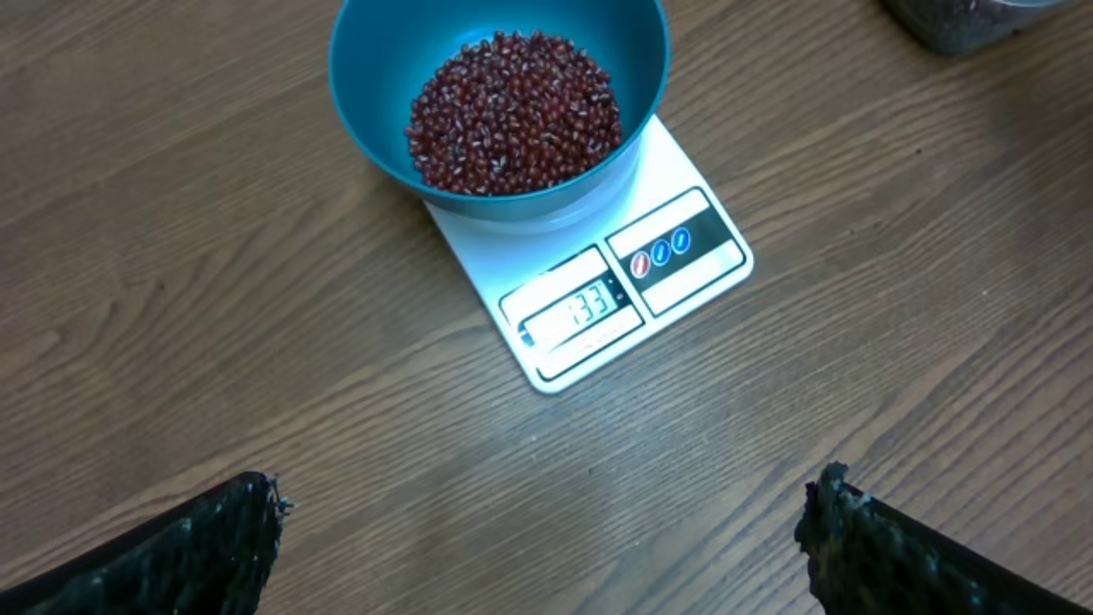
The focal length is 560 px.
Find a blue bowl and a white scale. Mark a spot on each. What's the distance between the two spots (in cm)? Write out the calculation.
Blue bowl: at (397, 35), depth ≈ 30.9 cm
White scale: at (590, 274), depth ≈ 32.5 cm
Difference across the image ≈ 17.2 cm
Depth difference = 32.5 − 30.9 = 1.6 cm
Straight-line distance = √(difference across the image² + depth difference²) = √(17.2² + 1.6²) = 17.3 cm
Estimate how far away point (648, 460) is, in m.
0.316
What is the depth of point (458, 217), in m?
0.334
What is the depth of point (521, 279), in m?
0.324
